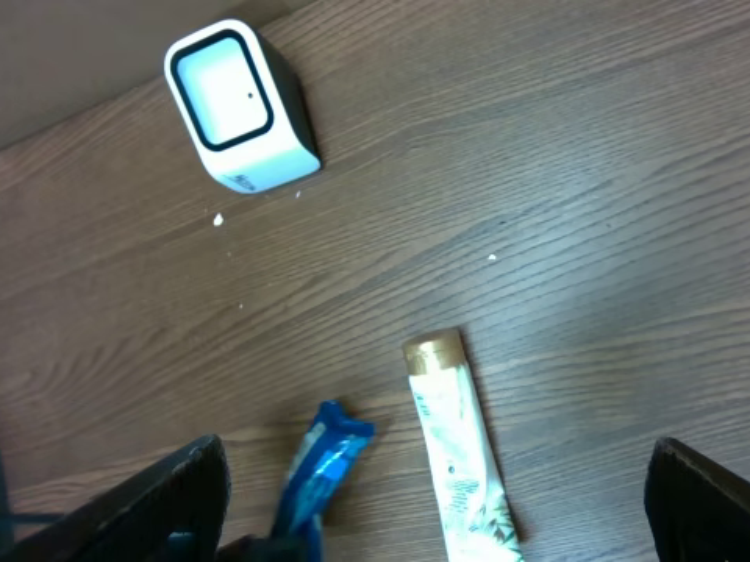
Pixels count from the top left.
Looking at the image, is the tube @ 478,529 situated on the gripper's left or right?
Answer: right
What's the depth of the tube @ 478,529 in this frame (centimeters)?
Answer: about 38.9 cm
